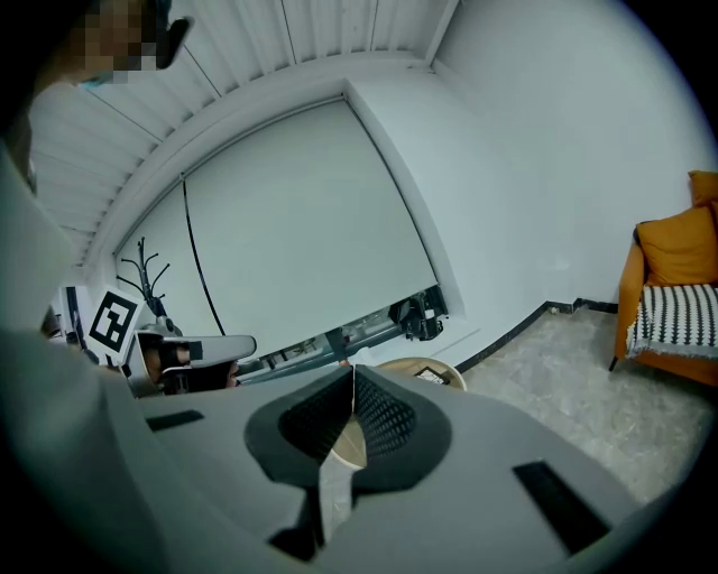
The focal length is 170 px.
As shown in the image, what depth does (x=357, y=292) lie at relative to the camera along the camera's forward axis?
1.17 meters

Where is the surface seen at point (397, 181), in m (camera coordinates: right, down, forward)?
(0.294, -0.777, 1.137)

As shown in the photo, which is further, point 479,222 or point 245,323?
point 245,323

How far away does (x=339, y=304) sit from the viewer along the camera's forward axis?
3.811 ft

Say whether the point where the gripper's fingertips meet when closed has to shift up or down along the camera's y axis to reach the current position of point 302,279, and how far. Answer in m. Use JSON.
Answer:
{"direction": "up", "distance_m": 0.088}

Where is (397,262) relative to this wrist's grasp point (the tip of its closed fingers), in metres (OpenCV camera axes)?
(0.285, -0.208, 1.070)

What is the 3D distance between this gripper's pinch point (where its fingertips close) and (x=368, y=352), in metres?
1.06

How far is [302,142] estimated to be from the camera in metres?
1.10

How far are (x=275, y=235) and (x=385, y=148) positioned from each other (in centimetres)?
103.6

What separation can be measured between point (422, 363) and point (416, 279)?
0.60 meters

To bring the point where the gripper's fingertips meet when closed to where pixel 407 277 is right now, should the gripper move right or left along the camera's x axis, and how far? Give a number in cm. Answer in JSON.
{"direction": "right", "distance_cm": 36.1}

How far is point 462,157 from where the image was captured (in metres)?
0.97

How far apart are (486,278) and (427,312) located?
490 millimetres

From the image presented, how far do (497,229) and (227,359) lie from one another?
151.9 cm

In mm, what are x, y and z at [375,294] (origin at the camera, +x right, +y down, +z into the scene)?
(118, 67, 1174)

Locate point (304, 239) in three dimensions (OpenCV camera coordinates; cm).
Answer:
(-37.5, -31.7, 113.0)

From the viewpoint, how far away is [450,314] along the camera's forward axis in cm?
122.8

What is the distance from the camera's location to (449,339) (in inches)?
40.51

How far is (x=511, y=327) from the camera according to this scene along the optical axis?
1.06m

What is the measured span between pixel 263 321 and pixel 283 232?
66.0 cm

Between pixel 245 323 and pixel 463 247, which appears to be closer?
pixel 463 247

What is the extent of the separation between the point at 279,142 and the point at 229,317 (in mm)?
1474

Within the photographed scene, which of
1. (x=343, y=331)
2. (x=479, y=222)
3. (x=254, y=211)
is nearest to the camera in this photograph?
(x=479, y=222)

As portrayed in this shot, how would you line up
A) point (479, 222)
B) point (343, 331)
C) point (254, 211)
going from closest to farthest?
point (479, 222) < point (254, 211) < point (343, 331)

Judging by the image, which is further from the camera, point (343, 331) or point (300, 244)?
point (343, 331)

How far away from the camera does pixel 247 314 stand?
1.13m

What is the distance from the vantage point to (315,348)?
4.909ft
